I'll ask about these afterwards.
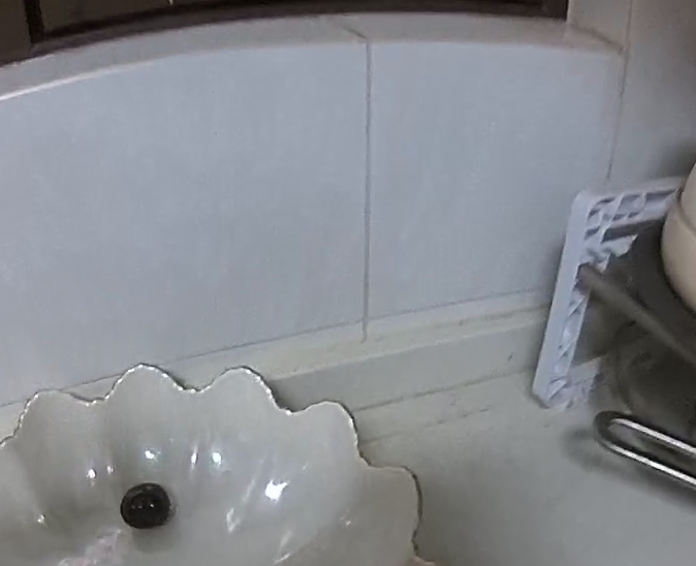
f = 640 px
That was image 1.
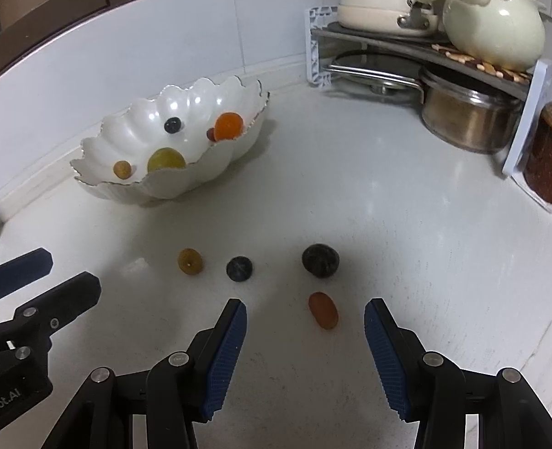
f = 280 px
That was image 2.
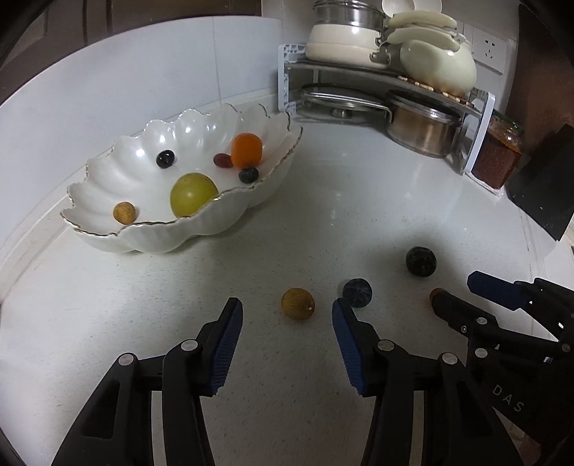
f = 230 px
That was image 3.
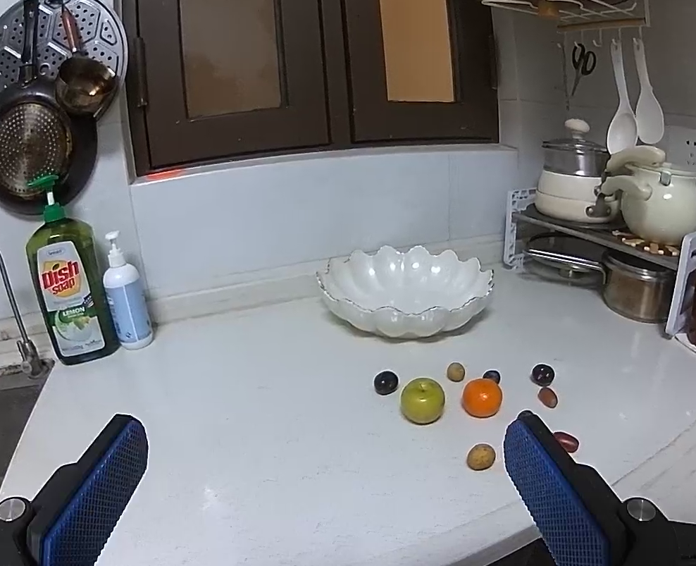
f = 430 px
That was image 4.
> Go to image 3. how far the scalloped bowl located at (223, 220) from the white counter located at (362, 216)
Approximately 143 mm
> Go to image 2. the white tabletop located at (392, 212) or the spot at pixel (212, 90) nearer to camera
The white tabletop located at (392, 212)
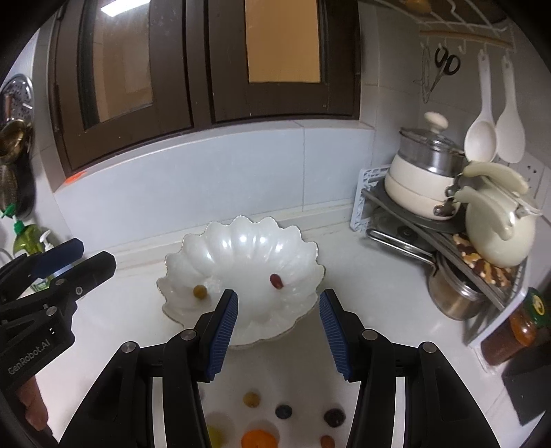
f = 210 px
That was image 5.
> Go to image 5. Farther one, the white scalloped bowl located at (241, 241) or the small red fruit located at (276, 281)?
The white scalloped bowl
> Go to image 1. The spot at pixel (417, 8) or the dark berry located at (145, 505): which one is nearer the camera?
The dark berry located at (145, 505)
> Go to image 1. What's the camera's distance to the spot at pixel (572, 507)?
Approximately 367 mm
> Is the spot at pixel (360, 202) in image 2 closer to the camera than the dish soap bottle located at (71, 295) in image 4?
Yes
